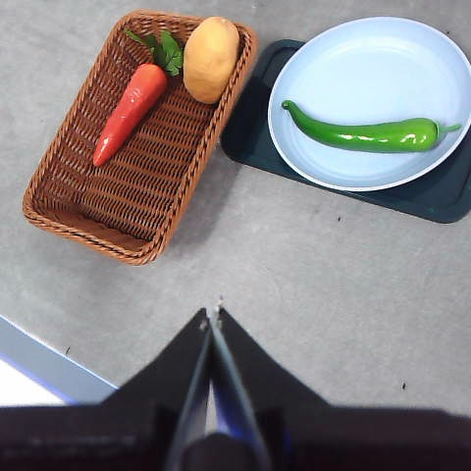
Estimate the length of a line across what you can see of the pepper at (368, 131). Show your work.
Physical span: about 14.0 cm
Edges: (294, 122), (438, 140)
Apparent span = sqrt((438 - 294)^2 + (140 - 122)^2) = 145 px
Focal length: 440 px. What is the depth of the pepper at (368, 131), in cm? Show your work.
Depth = focal length * physical span / apparent span = 440 * 14.0 / 145 = 42.5 cm
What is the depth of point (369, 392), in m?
0.394
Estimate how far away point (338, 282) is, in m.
0.431
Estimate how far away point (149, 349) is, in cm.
46.9
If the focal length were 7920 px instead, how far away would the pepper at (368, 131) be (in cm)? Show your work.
Depth = focal length * physical span / apparent span = 7920 * 14.0 / 145 = 764.7 cm
